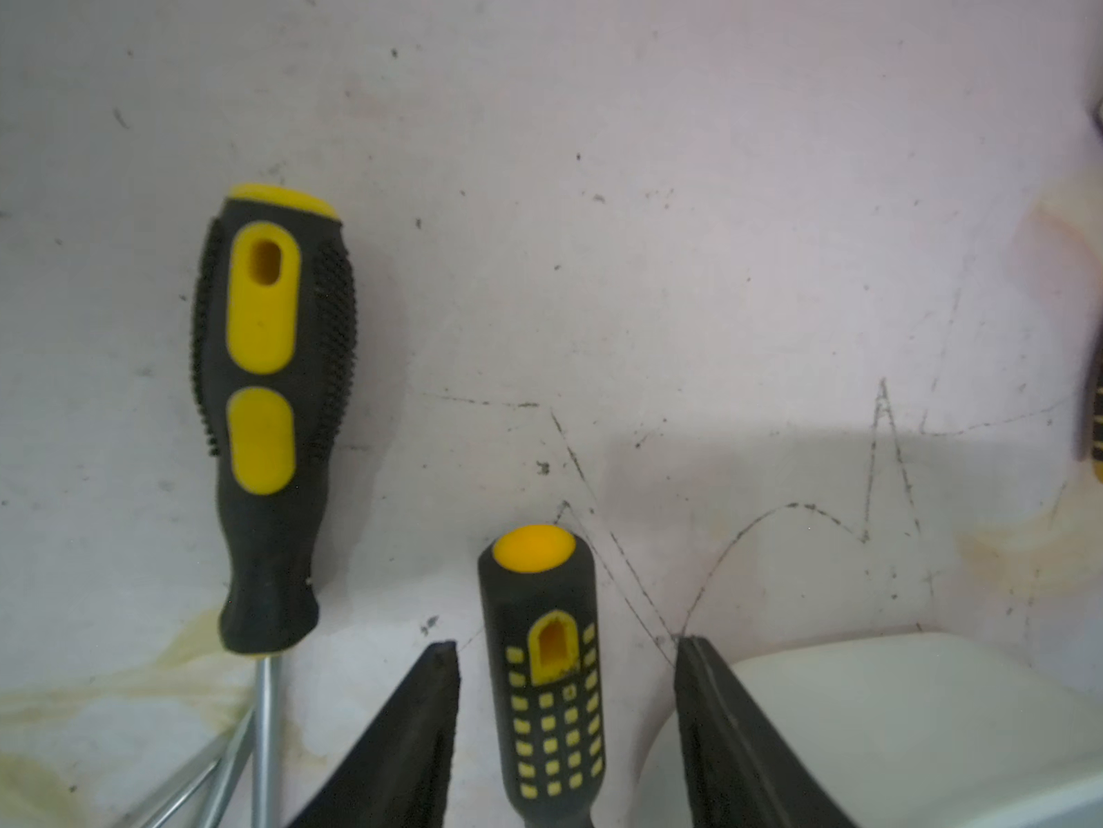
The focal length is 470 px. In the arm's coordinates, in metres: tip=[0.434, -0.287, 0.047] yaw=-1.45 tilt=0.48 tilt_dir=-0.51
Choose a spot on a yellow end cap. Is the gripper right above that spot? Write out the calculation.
Yellow end cap: pixel (532, 548)
Going straight down, the gripper lands at: (535, 597)
Error right in the picture ≈ -0.006 m
Error up in the picture ≈ 0.021 m
Picture right, in the arm's axes = (cos(yaw), sin(yaw)) = (cos(-1.45), sin(-1.45)) = (0.121, -0.993)
Picture up, in the arm's axes = (-sin(yaw), cos(yaw)) = (0.993, 0.121)
Move = error right × picture right + error up × picture up = -0.006 × (0.121, -0.993) + 0.021 × (0.993, 0.121) = (0.020, 0.008) m
Target = tip + move = (0.434, -0.287) + (0.020, 0.008) = (0.454, -0.279) m
Distance to move = √(0.020² + 0.008²) = 0.022 m
Lined up (within 0.02 m)? 0.022 ≥ 0.02, so no
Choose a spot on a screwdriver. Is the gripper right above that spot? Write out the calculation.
Screwdriver: pixel (274, 295)
Going straight down, the gripper lands at: (535, 597)
Error right in the picture ≈ -0.050 m
Error up in the picture ≈ 0.069 m
Picture right, in the arm's axes = (cos(yaw), sin(yaw)) = (cos(-1.45), sin(-1.45)) = (0.121, -0.993)
Picture up, in the arm's axes = (-sin(yaw), cos(yaw)) = (0.993, 0.121)
Move = error right × picture right + error up × picture up = -0.050 × (0.121, -0.993) + 0.069 × (0.993, 0.121) = (0.062, 0.058) m
Target = tip + move = (0.434, -0.287) + (0.062, 0.058) = (0.496, -0.229) m
Distance to move = √(0.062² + 0.058²) = 0.085 m
Lined up (within 0.02 m)? 0.085 ≥ 0.02, so no
